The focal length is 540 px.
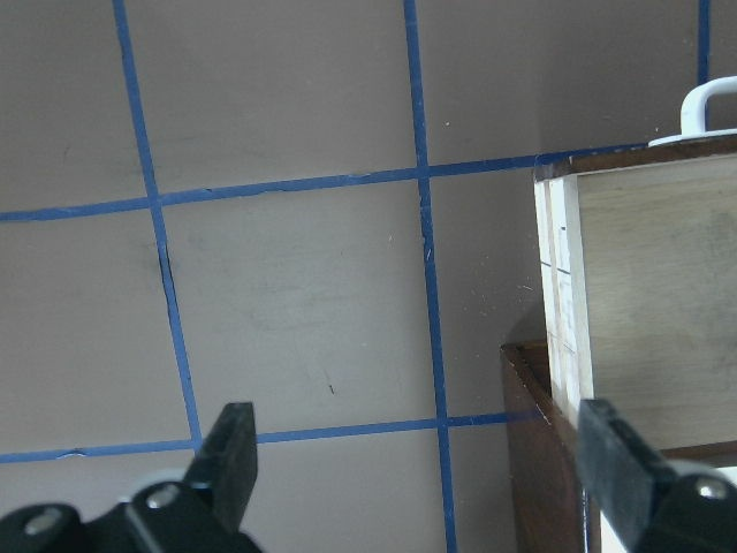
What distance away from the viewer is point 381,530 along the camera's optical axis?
1.760ft

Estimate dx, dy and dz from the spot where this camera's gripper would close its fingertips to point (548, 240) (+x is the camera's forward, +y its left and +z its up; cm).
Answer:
(18.7, -9.8, 6.1)

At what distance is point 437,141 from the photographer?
0.462m

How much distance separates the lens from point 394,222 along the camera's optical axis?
47.6 cm

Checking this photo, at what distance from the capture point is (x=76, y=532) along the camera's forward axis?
0.310ft

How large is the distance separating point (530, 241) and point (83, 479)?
0.488m

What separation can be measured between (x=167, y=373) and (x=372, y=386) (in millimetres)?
193

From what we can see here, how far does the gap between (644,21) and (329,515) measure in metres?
0.529

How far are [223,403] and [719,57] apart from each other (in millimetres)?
531

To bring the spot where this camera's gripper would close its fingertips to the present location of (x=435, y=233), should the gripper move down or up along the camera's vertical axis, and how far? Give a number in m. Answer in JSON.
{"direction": "up", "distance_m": 0.076}

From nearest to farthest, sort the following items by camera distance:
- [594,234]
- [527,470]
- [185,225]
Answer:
[594,234] < [527,470] < [185,225]

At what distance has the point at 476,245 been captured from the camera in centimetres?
47.9

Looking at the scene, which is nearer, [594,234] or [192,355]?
[594,234]

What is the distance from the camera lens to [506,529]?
1.755 ft

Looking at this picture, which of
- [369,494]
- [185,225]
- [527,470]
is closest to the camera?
[527,470]

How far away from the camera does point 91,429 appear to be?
0.519m

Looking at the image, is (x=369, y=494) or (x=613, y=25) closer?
(x=613, y=25)

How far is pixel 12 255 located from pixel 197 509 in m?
0.496

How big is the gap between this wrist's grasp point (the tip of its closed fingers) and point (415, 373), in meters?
0.349

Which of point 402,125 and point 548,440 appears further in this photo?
point 402,125

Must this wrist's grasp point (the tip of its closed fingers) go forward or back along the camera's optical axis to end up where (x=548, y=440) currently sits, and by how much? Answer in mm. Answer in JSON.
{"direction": "forward", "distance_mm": 203}

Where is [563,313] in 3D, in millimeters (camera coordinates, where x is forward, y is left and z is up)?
(333, -115, -24)

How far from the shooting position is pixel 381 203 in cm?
47.3

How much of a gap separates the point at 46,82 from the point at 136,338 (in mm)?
234

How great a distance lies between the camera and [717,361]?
36.7 cm

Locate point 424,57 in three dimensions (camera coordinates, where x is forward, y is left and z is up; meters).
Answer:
(0.449, -0.039, 0.182)

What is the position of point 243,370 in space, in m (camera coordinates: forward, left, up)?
(0.505, 0.126, -0.089)
